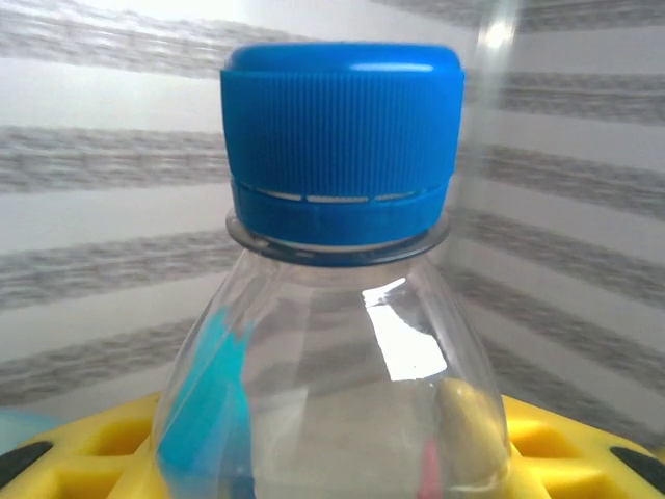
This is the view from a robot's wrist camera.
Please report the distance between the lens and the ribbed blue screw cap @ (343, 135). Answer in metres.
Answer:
Roughly 0.068 meters.
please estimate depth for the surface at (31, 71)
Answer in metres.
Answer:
It's about 0.406 meters away.
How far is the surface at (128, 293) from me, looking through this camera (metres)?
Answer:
Around 0.540 meters.
